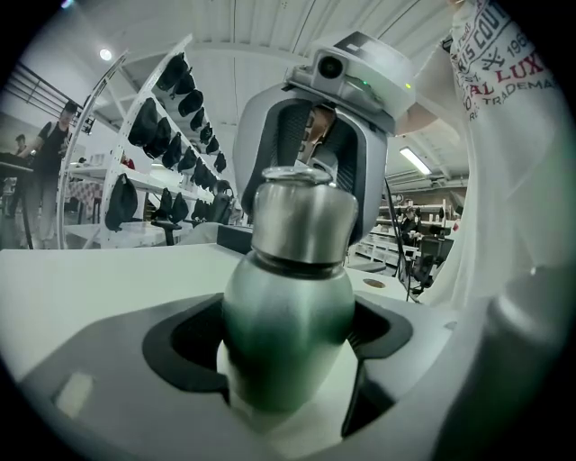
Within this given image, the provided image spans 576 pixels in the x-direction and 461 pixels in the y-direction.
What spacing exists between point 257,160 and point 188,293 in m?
0.198

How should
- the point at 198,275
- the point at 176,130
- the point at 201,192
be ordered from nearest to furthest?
the point at 198,275
the point at 176,130
the point at 201,192

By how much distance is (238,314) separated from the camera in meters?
0.062

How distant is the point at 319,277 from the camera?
0.062 meters

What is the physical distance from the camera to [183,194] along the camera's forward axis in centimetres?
104.3

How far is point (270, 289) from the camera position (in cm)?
5.9

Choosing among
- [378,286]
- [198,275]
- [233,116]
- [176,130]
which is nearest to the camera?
[198,275]

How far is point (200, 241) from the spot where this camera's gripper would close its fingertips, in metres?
0.963

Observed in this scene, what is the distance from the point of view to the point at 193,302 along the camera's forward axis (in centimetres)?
6.9

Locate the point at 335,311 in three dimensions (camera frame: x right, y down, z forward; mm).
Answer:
(25, 43, 60)

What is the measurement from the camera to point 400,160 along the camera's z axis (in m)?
2.739

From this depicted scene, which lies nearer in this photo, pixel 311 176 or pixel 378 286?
pixel 311 176

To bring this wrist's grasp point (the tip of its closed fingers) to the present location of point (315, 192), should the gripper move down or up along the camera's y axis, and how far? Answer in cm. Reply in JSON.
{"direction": "up", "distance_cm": 6.9}

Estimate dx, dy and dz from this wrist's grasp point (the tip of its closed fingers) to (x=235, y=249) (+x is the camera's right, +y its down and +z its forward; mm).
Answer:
(-170, 20, 308)

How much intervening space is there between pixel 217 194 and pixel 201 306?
1.075 meters

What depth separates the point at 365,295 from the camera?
7.9cm

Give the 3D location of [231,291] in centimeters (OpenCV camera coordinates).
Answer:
(-3.1, 3.7, 7.1)

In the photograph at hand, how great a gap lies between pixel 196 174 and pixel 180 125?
51.5 centimetres

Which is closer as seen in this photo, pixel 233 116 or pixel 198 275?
pixel 198 275

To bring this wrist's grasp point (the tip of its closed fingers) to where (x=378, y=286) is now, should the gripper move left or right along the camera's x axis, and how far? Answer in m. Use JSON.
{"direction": "right", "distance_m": 0.219}

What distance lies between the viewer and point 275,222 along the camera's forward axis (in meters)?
0.064

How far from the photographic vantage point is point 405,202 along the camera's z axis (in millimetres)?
3309

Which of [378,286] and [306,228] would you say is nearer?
[306,228]

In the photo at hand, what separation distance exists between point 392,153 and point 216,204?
12.794 feet

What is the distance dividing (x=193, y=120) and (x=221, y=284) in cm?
137.1

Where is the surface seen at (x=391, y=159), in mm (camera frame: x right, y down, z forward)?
(2799, -1797, 2847)

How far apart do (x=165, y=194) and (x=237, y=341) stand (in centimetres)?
110.0
